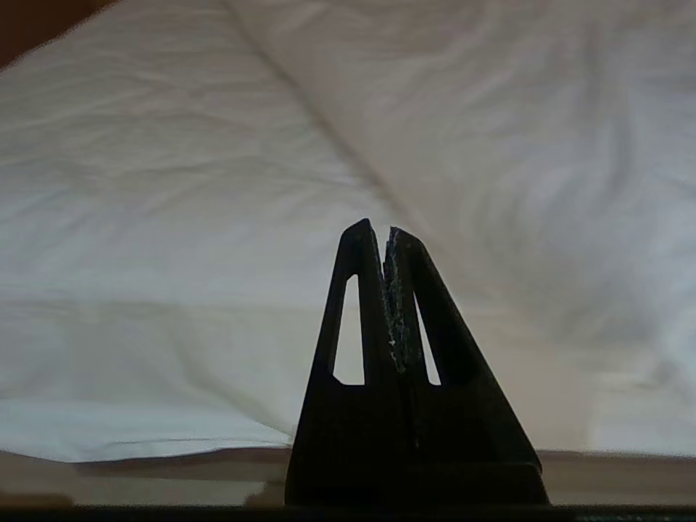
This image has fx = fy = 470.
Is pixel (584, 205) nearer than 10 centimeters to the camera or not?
No
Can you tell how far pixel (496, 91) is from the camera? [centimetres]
Approx. 41.5 centimeters
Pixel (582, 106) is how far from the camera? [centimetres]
Approx. 36.4 centimeters
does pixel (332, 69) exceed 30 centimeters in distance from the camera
Yes
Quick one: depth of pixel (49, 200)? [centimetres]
Approx. 49.7 centimeters
